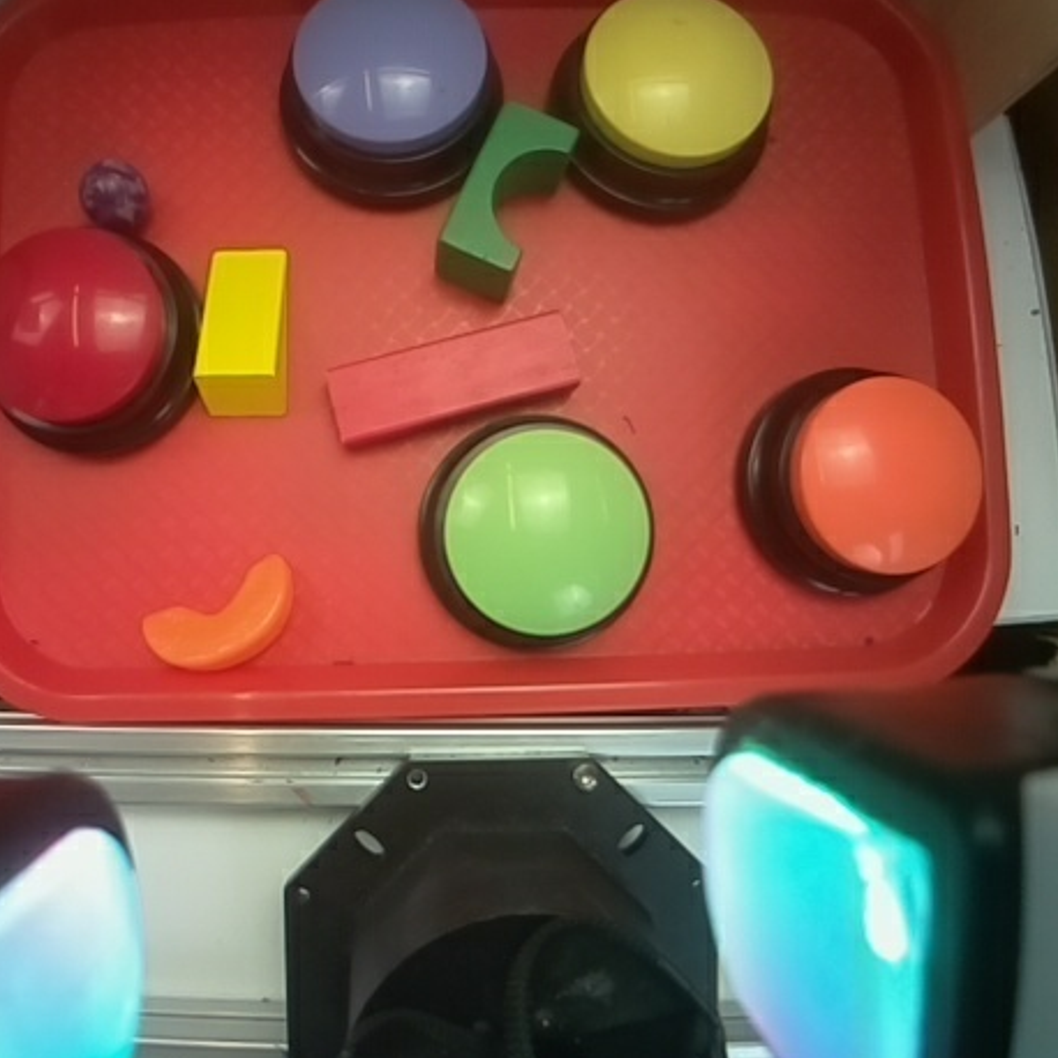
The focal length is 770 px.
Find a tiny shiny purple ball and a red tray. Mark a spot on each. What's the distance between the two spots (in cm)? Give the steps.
Tiny shiny purple ball: at (114, 195), depth: about 28.2 cm
Red tray: at (883, 213), depth: about 30.9 cm
Gap across the image: about 31.2 cm
Depth gap = 30.9 - 28.2 = 2.7 cm
Distance = sqrt(gap across the image^2 + depth gap^2) = sqrt(31.2^2 + 2.7^2) = 31.3 cm
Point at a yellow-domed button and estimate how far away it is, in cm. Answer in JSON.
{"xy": [675, 93], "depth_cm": 27.2}
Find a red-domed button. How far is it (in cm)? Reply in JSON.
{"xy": [77, 333], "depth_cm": 26.7}
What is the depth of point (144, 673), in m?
0.29
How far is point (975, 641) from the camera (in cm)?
29.3
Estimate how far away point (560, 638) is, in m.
0.28
